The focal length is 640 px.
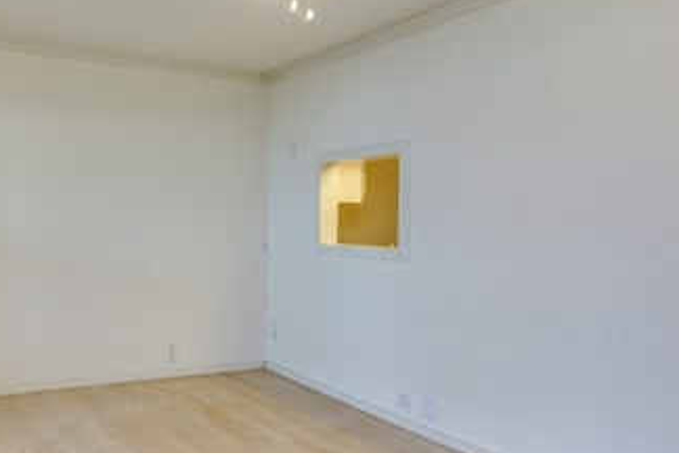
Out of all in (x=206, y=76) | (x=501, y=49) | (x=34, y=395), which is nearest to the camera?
(x=501, y=49)

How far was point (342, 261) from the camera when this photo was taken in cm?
456

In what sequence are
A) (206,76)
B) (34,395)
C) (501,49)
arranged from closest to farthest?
(501,49)
(34,395)
(206,76)

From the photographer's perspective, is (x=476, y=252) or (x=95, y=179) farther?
(x=95, y=179)

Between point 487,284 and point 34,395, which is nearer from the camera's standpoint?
point 487,284

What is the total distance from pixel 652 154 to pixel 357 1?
170cm

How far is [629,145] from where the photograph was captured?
118 inches

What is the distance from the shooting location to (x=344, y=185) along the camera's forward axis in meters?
4.74

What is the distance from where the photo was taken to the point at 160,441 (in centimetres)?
352

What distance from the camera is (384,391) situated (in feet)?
13.7

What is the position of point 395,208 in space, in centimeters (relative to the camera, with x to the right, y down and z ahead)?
(32, -11, 416)

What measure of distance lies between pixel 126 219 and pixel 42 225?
631 mm

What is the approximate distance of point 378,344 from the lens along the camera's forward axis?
4.24 metres

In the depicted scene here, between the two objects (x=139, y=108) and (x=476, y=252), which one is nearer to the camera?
(x=476, y=252)

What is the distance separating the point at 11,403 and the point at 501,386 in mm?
3066

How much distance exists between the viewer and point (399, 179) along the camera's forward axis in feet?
13.5

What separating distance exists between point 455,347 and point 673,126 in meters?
1.53

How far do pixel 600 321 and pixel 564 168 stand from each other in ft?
2.34

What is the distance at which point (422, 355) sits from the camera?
154 inches

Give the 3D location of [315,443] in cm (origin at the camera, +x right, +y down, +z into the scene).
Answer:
(-15, 123, 366)

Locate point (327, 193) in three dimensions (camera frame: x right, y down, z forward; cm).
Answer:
(-11, -24, 482)

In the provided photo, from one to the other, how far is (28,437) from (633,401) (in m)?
3.05

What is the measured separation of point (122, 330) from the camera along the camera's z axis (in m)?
4.68
